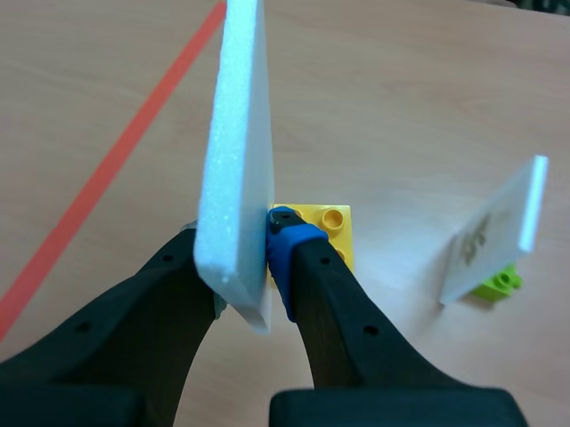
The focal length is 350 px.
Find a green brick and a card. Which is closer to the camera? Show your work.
Green brick: pixel (500, 282), depth ≈ 23.3 cm
Card: pixel (238, 151), depth ≈ 7.3 cm
Compare the depths: 7.3 < 23.3
Answer: card
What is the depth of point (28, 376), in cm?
5.2
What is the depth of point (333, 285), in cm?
7.8
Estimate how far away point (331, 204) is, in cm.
29.5
